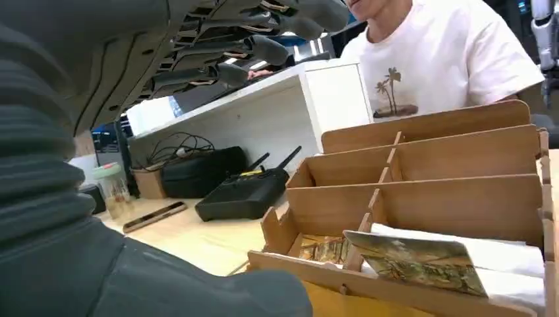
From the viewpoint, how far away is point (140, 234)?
2.102ft

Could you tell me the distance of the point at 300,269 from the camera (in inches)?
8.18

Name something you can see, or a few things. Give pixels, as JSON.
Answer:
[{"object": "card", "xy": [414, 261]}]

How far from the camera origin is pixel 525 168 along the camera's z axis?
20.3 cm
